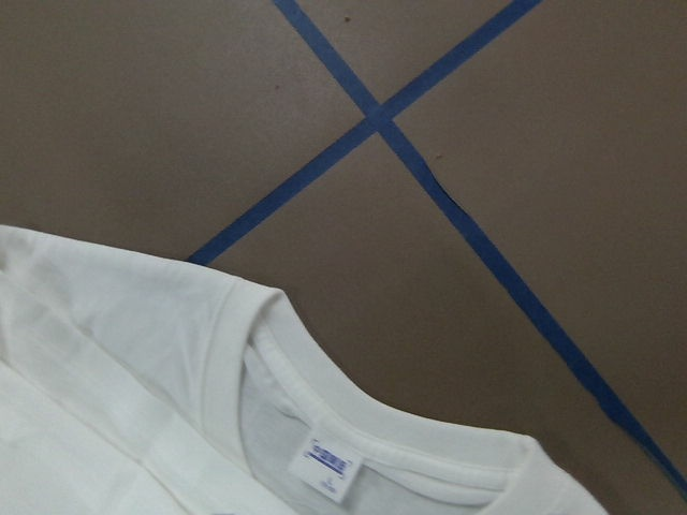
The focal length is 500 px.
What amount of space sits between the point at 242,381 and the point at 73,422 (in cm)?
9.7

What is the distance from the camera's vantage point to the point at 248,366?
0.846 feet

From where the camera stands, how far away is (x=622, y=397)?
0.787 feet

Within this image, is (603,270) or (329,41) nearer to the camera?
(603,270)

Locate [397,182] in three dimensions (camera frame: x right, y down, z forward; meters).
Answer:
(0.028, -0.039, 0.267)

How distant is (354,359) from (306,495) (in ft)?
0.233

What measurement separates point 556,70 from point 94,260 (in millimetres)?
271

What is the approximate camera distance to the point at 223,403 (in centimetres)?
25.8

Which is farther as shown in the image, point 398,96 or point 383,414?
point 398,96

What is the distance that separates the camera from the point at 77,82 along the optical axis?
29.9 centimetres

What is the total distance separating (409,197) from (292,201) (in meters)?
0.064

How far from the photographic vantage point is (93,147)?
11.51 inches

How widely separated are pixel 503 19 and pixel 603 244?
13.1cm

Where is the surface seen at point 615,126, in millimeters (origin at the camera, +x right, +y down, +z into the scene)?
(139, -67, 255)

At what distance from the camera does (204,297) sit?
263 mm

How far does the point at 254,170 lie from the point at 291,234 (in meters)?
0.043

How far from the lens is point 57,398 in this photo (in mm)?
271

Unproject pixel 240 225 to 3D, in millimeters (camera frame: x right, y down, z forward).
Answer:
(-58, -17, 275)

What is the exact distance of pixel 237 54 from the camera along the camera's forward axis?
0.944ft

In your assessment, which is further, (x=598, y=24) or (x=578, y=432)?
(x=598, y=24)

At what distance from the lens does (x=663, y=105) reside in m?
0.253
